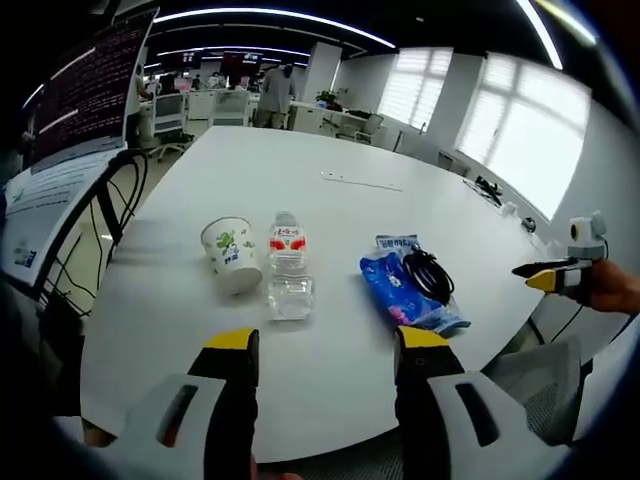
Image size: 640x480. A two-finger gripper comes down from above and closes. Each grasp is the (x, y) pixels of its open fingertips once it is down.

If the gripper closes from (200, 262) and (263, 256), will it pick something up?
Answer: Yes

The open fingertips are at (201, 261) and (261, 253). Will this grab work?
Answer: Yes

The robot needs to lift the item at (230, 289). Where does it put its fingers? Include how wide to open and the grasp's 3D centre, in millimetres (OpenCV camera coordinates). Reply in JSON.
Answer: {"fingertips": [[202, 262], [260, 248]], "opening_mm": 79, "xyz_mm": [-118, 22, 244]}

